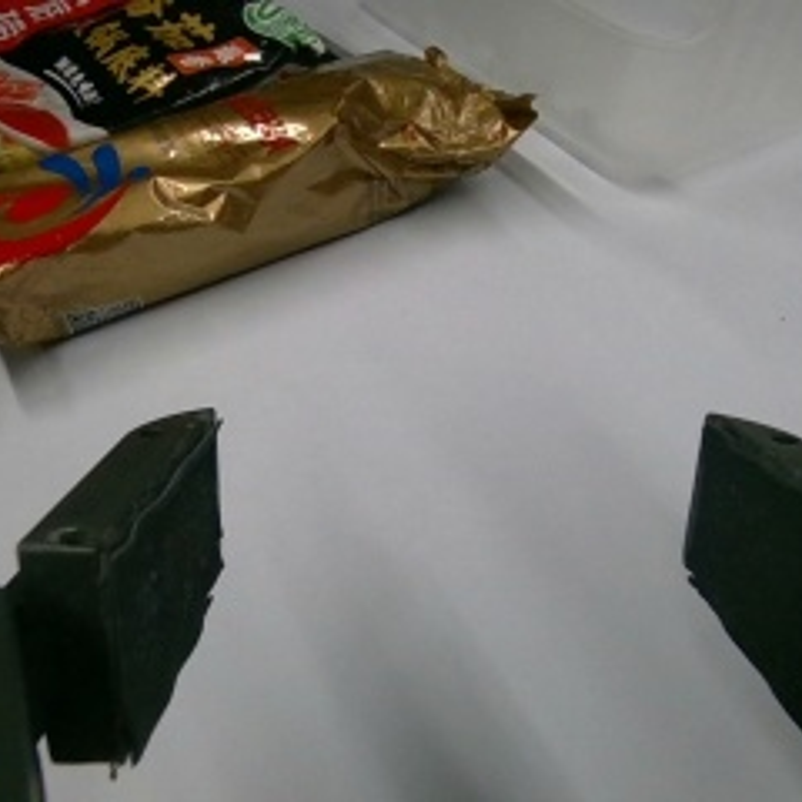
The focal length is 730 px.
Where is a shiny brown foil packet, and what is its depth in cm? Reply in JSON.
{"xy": [85, 235], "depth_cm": 19.2}
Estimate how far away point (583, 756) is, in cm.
13.5
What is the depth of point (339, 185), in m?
0.22
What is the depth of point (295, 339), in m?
0.21
